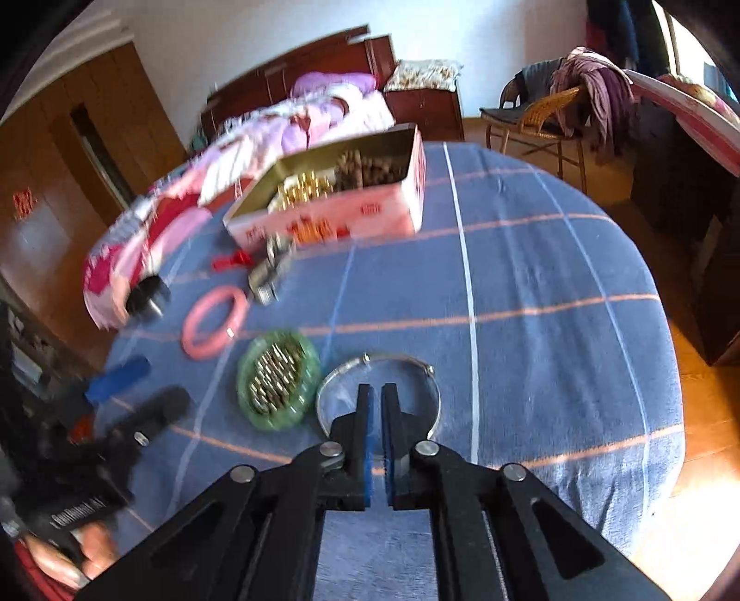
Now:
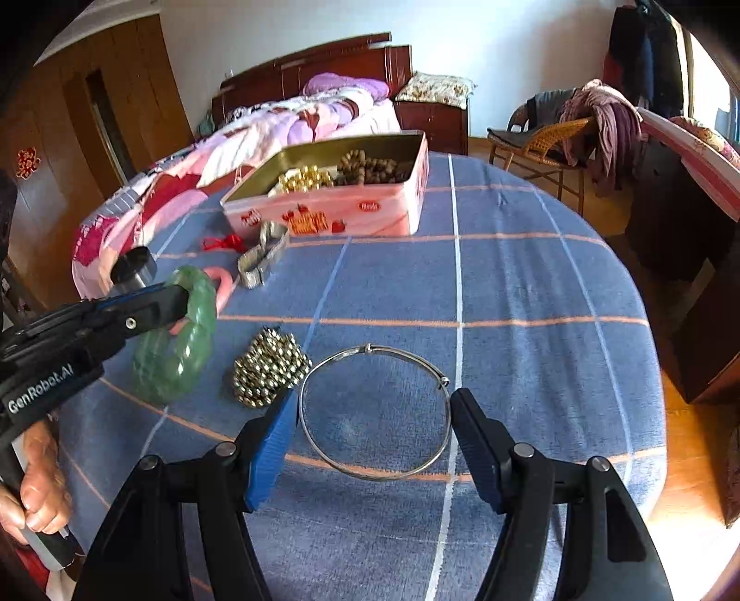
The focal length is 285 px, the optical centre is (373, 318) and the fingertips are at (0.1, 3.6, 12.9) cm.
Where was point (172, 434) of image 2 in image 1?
[208, 454]
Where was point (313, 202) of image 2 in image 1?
[315, 210]
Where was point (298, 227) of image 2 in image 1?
[303, 236]
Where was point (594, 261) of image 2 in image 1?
[600, 239]
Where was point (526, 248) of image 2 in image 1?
[530, 232]
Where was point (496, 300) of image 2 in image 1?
[505, 289]
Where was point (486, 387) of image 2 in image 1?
[502, 378]
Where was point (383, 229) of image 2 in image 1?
[388, 230]
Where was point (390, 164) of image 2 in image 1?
[386, 163]
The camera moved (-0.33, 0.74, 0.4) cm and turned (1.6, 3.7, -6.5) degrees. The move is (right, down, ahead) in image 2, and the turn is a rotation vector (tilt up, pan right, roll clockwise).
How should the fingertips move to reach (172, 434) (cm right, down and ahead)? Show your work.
In image 1: (208, 454)
Lens distortion: too large to triangulate
Estimated depth ~ 13.9 cm
Right of the camera ~ -13.0 cm
Down from the camera ~ 7.5 cm
Offset = (right, down, depth) - fingertips = (-13.0, 7.5, 13.9) - (0.1, 3.6, 12.9) = (-13.1, 3.9, 1.0) cm
Would closing now pinch that exact spot? no
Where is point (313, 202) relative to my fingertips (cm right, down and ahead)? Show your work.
In image 1: (315, 210)
Lens distortion: too large to triangulate
Estimated depth ~ 22.3 cm
Right of the camera ~ -5.0 cm
Down from the camera ~ -9.8 cm
Offset = (right, down, depth) - fingertips = (-5.0, -9.8, 22.3) - (0.1, 3.6, 12.9) = (-5.1, -13.4, 9.4) cm
Would closing now pinch that exact spot? no
